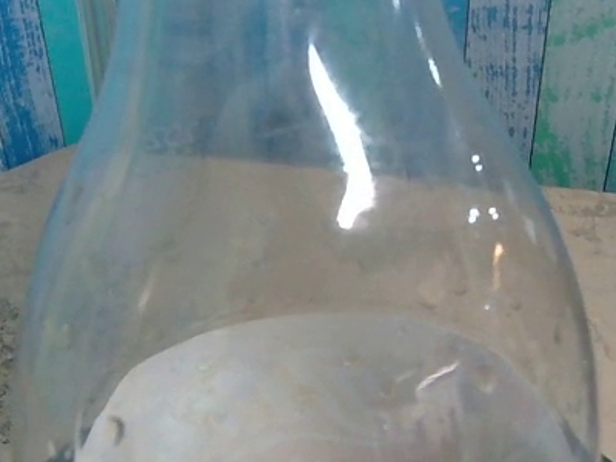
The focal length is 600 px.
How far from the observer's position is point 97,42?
0.799m

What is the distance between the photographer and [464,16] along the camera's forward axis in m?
0.632

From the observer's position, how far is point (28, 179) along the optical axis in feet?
2.167

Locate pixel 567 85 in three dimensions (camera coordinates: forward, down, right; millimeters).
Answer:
(624, -153, 273)

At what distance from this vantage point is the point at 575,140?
64.4cm

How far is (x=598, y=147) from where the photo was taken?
25.15 inches

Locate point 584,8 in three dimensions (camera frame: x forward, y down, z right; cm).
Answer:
(59.0, -22.2, 27.5)

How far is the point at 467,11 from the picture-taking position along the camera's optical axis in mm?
629

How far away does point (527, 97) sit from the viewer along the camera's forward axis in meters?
0.643

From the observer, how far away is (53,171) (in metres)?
0.683

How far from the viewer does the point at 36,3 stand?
28.29 inches
